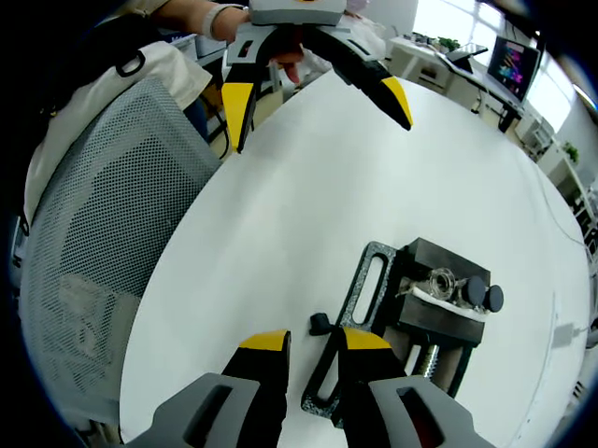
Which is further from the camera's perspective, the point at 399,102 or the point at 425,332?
the point at 399,102

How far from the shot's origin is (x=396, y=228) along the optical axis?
0.177 meters

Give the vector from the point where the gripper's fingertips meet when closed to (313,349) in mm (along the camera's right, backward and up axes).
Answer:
(-1, -9, -25)

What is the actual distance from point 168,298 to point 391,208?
0.777 ft

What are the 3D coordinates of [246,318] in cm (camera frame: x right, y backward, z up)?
(-5.1, -14.4, -6.6)

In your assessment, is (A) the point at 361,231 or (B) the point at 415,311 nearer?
(B) the point at 415,311

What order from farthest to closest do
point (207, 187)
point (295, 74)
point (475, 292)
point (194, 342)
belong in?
point (207, 187) → point (295, 74) → point (194, 342) → point (475, 292)

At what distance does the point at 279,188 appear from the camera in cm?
19.6

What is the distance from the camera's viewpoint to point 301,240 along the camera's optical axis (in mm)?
172

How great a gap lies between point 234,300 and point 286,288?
44 millimetres

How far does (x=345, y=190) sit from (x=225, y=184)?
0.424 ft

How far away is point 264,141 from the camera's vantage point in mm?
230

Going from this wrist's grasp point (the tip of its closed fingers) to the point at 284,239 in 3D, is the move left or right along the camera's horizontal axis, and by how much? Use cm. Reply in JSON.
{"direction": "left", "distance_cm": 2.6}

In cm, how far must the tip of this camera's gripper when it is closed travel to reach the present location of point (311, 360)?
3.4

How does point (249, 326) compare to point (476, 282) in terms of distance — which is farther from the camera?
point (249, 326)

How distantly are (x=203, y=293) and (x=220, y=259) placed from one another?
0.035 metres

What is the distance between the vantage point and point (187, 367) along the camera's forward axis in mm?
122

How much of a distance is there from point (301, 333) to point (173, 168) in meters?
0.221

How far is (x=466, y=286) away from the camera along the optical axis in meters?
0.091

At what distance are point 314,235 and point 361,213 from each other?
5.0 cm

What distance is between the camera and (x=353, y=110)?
10.42 inches

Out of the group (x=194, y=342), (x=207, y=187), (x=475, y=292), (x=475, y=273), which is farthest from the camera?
(x=207, y=187)

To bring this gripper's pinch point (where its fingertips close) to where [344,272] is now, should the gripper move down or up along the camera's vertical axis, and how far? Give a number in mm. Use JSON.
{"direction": "up", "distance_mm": 33}

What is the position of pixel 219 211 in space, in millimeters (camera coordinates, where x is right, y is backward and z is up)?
(-92, -186, 26)

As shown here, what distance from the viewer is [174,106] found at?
0.145 meters

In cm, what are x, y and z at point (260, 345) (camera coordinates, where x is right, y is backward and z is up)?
(-2.5, -8.7, -5.5)

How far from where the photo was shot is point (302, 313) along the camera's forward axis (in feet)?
0.480
